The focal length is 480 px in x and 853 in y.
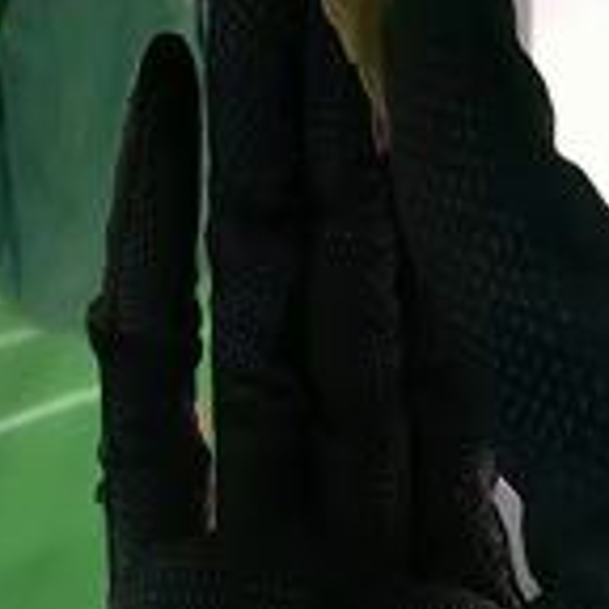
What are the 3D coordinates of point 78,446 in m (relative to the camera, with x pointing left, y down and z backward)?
(0.501, 0.176, -1.046)

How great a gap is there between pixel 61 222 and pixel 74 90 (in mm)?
101

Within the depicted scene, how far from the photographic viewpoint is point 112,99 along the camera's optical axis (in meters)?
0.65

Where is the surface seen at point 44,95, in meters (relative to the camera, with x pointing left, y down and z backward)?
(0.343, -0.155, -0.619)

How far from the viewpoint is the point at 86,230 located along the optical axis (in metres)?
0.66

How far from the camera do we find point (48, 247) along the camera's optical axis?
25.09 inches

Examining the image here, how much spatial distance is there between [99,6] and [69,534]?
27.89 inches

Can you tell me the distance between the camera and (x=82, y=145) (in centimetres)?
63.8

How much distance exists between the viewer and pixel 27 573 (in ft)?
3.36

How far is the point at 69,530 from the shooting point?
3.445 ft

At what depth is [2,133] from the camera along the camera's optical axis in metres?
0.62

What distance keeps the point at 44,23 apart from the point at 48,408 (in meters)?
0.56

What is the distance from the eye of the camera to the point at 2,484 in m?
0.99

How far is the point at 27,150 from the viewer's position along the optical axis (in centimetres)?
62.0

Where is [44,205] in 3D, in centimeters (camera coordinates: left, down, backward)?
(34.9, -7.5, -63.0)
